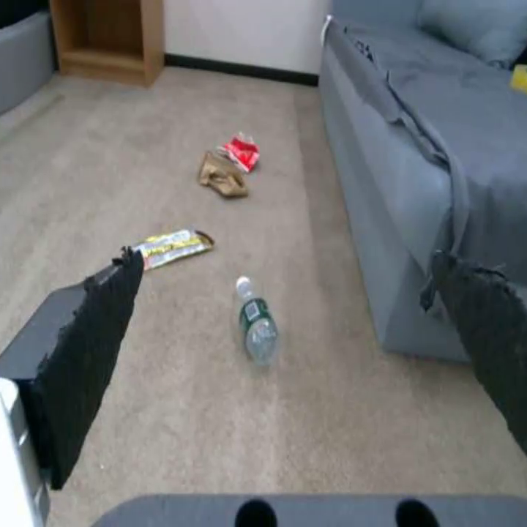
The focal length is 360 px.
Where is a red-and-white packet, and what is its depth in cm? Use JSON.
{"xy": [241, 151], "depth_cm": 119.9}
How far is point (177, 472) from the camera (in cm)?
52.3
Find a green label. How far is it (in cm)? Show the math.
Pixel: (256, 309)
Opposite edges: (240, 323), (266, 306)
Size in the image = sqrt((266 - 240)^2 + (323 - 306)^2) = 31 px
Actual size: about 5.5 cm
Distance from the camera = focal length * actual size / size in the image = 360 * 5.5 / 31 = 63.9 cm
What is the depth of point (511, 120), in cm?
71.5
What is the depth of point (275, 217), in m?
1.018
